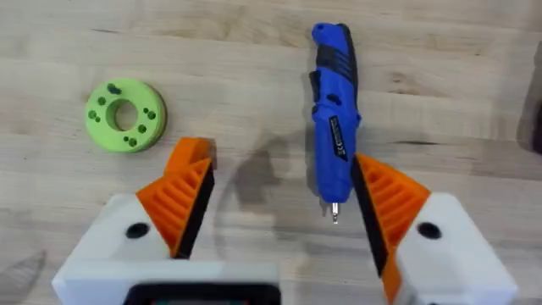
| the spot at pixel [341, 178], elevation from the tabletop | 44 millimeters |
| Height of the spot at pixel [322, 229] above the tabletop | 0 millimeters |
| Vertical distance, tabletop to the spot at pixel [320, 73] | 32 millimeters |
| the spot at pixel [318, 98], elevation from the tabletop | 31 millimeters |
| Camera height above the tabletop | 379 millimeters |
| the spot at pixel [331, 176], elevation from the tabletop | 43 millimeters |
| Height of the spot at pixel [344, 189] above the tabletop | 41 millimeters |
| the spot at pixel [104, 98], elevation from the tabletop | 19 millimeters |
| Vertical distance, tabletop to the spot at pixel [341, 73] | 37 millimeters |
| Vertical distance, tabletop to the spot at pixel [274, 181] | 0 millimeters |
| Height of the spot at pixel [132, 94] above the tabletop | 21 millimeters |
